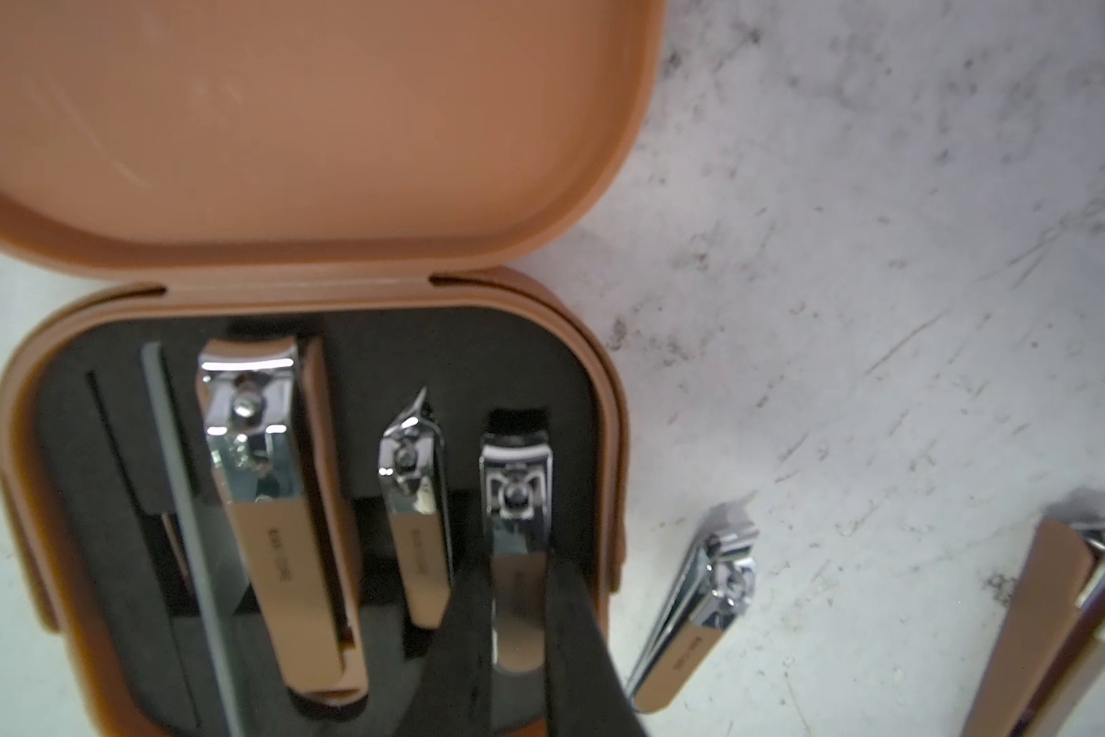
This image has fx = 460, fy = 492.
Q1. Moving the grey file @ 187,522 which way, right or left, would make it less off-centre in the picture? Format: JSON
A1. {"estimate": "right"}

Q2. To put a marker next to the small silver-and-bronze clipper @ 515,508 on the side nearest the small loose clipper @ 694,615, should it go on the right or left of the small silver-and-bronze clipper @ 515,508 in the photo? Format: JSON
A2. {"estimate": "right"}

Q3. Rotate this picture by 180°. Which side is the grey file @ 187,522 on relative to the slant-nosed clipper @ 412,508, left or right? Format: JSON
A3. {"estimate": "right"}

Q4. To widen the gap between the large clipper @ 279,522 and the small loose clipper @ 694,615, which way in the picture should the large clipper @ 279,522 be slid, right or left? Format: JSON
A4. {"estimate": "left"}

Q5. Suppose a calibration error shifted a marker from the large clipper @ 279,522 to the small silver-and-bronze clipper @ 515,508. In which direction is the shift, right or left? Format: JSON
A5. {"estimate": "right"}

